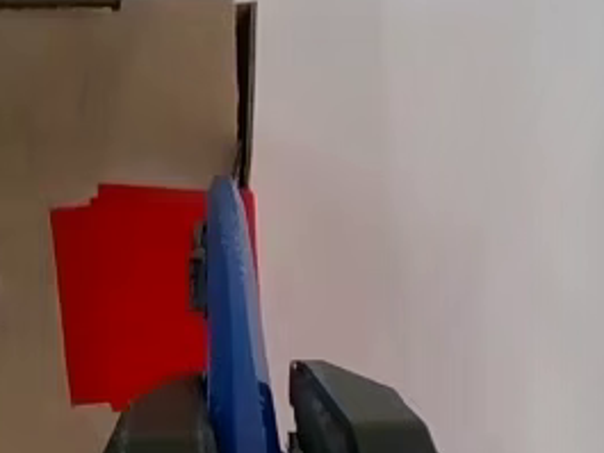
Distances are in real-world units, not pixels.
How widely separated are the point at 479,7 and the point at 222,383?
22.0cm

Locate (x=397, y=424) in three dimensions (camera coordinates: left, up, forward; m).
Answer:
(-0.008, -0.017, 0.077)

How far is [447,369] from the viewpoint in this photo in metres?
0.247

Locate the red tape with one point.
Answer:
(135,299)

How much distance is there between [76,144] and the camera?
0.599ft

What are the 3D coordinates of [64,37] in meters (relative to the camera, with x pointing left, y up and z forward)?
(0.050, 0.040, 0.191)

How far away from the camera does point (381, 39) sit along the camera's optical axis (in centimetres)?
27.6

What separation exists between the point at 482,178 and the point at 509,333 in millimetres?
45

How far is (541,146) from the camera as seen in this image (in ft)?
0.887

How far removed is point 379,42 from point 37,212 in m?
0.134

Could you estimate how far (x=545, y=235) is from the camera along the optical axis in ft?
0.857

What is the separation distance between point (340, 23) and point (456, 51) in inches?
1.38

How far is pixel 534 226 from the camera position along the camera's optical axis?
10.31 inches

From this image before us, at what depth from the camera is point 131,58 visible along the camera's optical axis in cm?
19.0

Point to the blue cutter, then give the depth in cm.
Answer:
(238, 372), 8.9 cm

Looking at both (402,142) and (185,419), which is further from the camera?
(402,142)

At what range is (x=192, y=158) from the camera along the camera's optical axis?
0.184 meters
